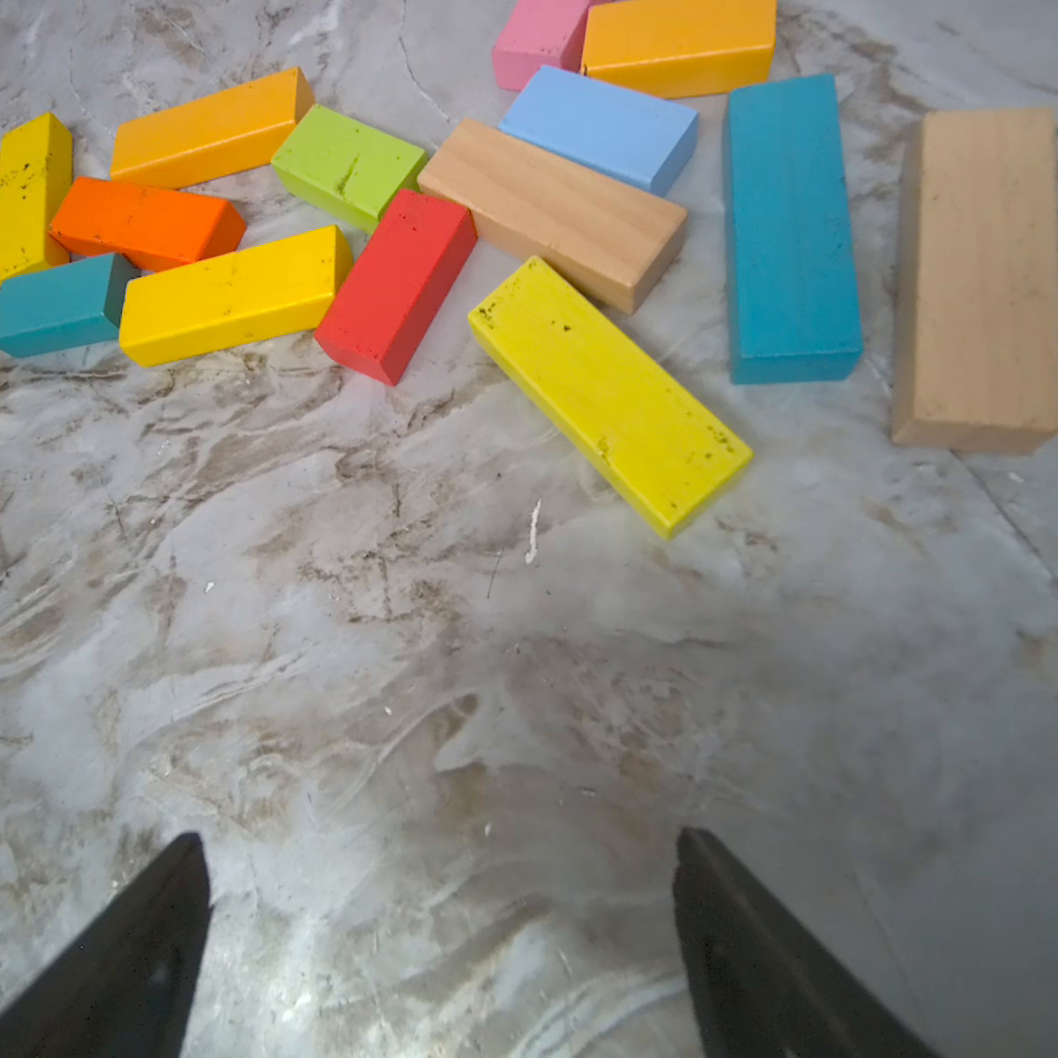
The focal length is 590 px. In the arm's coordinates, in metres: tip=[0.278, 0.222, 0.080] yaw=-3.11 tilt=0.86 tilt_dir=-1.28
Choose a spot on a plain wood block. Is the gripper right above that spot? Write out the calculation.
Plain wood block: at (977, 380)
Spot straight below the gripper: (520, 827)
Gap right in the picture ≈ 0.117 m
Gap up in the picture ≈ 0.096 m
Picture right, in the arm's axes = (cos(yaw), sin(yaw)) = (cos(-3.11), sin(-3.11)) = (-1.000, -0.032)
Picture up, in the arm's axes = (-sin(yaw), cos(yaw)) = (0.032, -1.000)
Move = gap right × picture right + gap up × picture up = 0.117 × (-1.000, -0.032) + 0.096 × (0.032, -1.000) = (-0.114, -0.100) m
Target = tip + move = (0.278, 0.222) + (-0.114, -0.100) = (0.164, 0.122) m
Length of the move = √((-0.114)² + (-0.100)²) = 0.152 m
Lined up (within 0.02 m)? 0.152 ≥ 0.02, so no
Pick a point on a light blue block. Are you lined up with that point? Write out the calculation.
Light blue block: at (618, 130)
Spot straight below the gripper: (520, 827)
Gap right in the picture ≈ 0.043 m
Gap up in the picture ≈ 0.194 m
Picture right, in the arm's axes = (cos(yaw), sin(yaw)) = (cos(-3.11), sin(-3.11)) = (-1.000, -0.032)
Picture up, in the arm's axes = (-sin(yaw), cos(yaw)) = (0.032, -1.000)
Move = gap right × picture right + gap up × picture up = 0.043 × (-1.000, -0.032) + 0.194 × (0.032, -1.000) = (-0.037, -0.195) m
Target = tip + move = (0.278, 0.222) + (-0.037, -0.195) = (0.241, 0.027) m
Length of the move = √((-0.037)² + (-0.195)²) = 0.198 m
Lined up (within 0.02 m)? 0.198 ≥ 0.02, so no
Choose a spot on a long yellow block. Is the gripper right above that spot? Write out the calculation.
Long yellow block: at (629, 416)
Spot straight below the gripper: (520, 827)
Gap right in the picture ≈ 0.037 m
Gap up in the picture ≈ 0.099 m
Picture right, in the arm's axes = (cos(yaw), sin(yaw)) = (cos(-3.11), sin(-3.11)) = (-1.000, -0.032)
Picture up, in the arm's axes = (-sin(yaw), cos(yaw)) = (0.032, -1.000)
Move = gap right × picture right + gap up × picture up = 0.037 × (-1.000, -0.032) + 0.099 × (0.032, -1.000) = (-0.034, -0.100) m
Target = tip + move = (0.278, 0.222) + (-0.034, -0.100) = (0.244, 0.122) m
Length of the move = √((-0.034)² + (-0.100)²) = 0.106 m
Lined up (within 0.02 m)? 0.106 ≥ 0.02, so no
